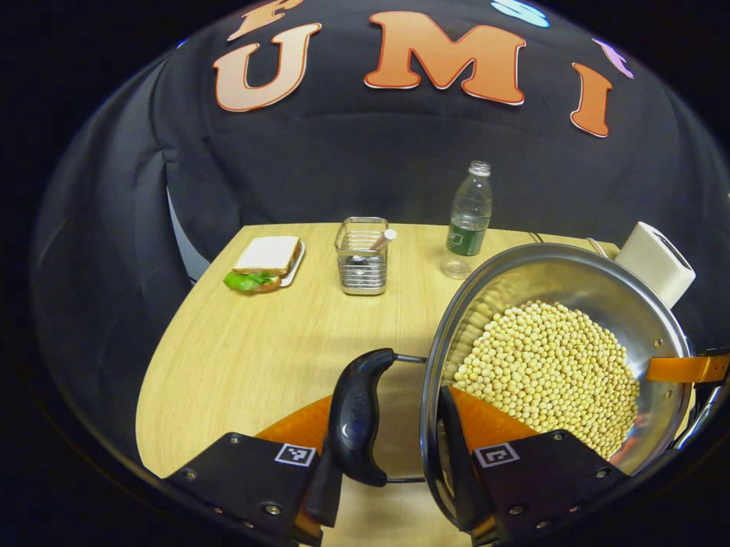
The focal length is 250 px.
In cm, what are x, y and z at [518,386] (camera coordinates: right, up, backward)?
(11.5, -9.9, -14.0)

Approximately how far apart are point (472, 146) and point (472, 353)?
504mm

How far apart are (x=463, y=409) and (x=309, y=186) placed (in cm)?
61.4

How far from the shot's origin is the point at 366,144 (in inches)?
18.94

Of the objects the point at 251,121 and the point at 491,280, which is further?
the point at 251,121

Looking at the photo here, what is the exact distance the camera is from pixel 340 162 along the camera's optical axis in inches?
20.60

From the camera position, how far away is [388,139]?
46.3 centimetres

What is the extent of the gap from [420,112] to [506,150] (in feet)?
0.715

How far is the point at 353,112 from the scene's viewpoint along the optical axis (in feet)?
1.396

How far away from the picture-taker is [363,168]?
52.5 cm

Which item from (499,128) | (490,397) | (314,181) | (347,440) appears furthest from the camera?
(314,181)

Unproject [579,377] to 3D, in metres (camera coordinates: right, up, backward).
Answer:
(0.184, -0.105, -0.131)

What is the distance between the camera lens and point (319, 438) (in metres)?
0.078

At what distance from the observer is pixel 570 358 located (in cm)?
14.8

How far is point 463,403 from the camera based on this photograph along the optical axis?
0.103m

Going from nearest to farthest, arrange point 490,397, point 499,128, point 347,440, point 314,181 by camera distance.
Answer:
point 347,440
point 490,397
point 499,128
point 314,181

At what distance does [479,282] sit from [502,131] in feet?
1.627

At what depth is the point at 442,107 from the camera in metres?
0.387

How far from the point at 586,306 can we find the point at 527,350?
0.330ft

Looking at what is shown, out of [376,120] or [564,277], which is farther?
[376,120]

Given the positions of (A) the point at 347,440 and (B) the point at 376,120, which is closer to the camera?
(A) the point at 347,440

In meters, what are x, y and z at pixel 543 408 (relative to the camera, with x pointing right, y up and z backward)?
(0.135, -0.120, -0.122)

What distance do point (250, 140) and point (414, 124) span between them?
40.5cm
